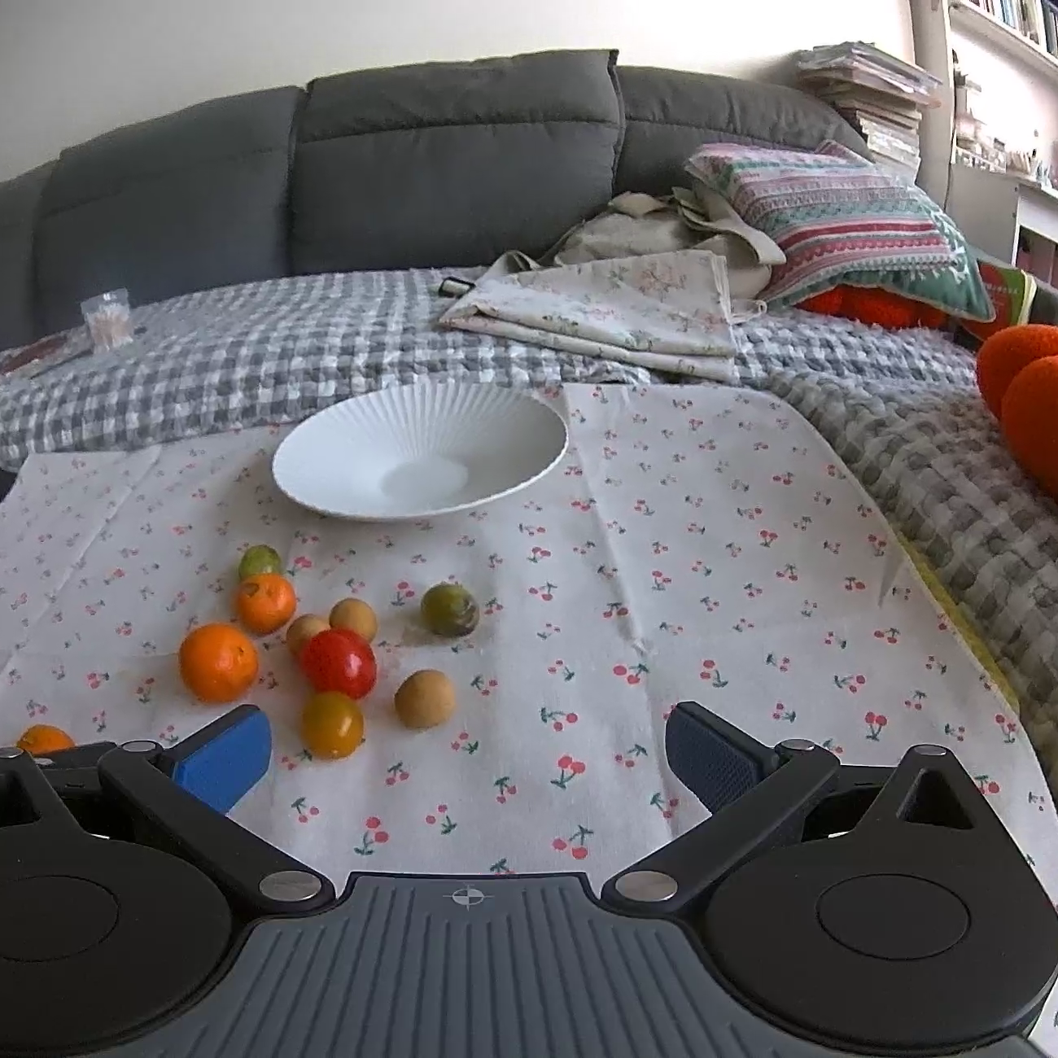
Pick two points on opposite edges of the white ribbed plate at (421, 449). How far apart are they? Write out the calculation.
Physical size: about 21.1 cm
Edges: (274, 473), (566, 427)
Size in pixels = sqrt((566 - 274)^2 + (473 - 427)^2) = 296 px
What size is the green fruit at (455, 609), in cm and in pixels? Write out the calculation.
Physical size: about 3.1 cm
Edges: (421, 609), (478, 609)
Size in pixels = 478 - 421 = 57 px
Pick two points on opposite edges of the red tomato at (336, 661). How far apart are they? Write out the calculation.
Physical size: about 3.8 cm
Edges: (300, 653), (376, 670)
Size in pixels = sqrt((376 - 300)^2 + (670 - 653)^2) = 78 px
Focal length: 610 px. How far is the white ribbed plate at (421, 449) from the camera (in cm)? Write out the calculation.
Depth = focal length * physical size / size in pixels = 610 * 21.1 / 296 = 43.5 cm
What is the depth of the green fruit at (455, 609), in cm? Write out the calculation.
Depth = focal length * physical size / size in pixels = 610 * 3.1 / 57 = 33.2 cm
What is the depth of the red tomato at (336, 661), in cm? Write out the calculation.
Depth = focal length * physical size / size in pixels = 610 * 3.8 / 78 = 29.7 cm
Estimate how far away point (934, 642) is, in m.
0.264
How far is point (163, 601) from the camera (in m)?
0.367
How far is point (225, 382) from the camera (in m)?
0.557
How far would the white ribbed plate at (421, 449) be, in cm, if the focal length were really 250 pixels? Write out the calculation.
Depth = focal length * physical size / size in pixels = 250 * 21.1 / 296 = 17.8 cm
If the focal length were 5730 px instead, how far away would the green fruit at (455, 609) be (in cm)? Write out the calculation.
Depth = focal length * physical size / size in pixels = 5730 * 3.1 / 57 = 311.6 cm
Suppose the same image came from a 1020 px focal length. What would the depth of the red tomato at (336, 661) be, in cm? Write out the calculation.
Depth = focal length * physical size / size in pixels = 1020 * 3.8 / 78 = 49.7 cm
